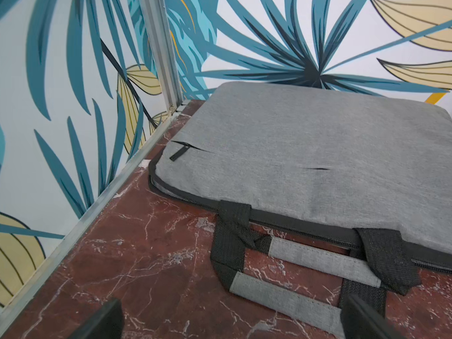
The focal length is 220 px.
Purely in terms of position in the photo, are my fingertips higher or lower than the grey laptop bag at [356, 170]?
The fingertips are lower in the photo.

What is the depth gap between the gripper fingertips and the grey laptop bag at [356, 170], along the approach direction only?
Roughly 17.2 cm ahead of the tips.

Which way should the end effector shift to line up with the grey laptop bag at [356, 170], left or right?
My answer: right.

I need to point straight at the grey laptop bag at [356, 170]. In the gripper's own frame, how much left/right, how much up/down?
Go 14.5 cm right and 2.0 cm down.

